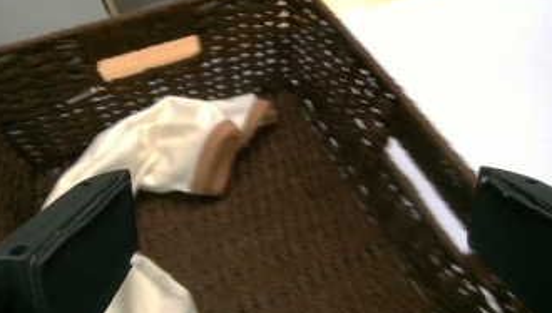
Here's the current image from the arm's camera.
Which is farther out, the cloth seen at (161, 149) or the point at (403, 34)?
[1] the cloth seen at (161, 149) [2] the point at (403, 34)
2
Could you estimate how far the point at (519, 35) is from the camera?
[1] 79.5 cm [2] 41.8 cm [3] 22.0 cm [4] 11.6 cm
2
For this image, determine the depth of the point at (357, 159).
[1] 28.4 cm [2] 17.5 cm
1
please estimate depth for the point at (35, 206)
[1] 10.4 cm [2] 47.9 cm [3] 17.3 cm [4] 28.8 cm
4
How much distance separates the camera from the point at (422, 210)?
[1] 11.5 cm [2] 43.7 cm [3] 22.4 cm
3
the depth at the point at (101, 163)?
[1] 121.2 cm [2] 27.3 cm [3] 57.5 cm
2
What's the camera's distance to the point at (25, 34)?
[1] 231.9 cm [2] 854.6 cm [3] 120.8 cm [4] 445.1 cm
3
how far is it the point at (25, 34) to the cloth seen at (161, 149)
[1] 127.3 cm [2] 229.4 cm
1
